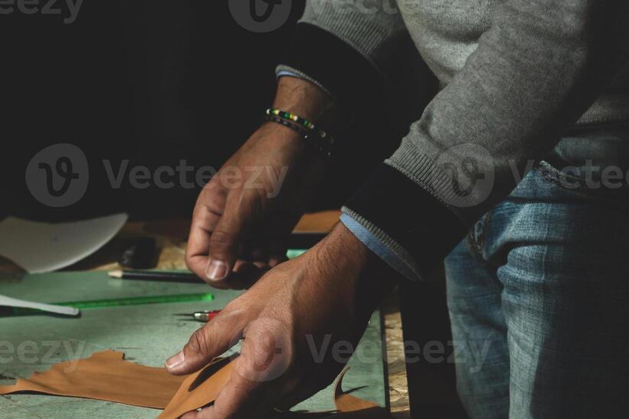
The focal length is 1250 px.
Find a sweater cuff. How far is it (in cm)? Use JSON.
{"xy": [404, 220], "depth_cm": 91.1}
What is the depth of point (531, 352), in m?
1.038
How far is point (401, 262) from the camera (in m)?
0.919
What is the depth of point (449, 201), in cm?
91.1
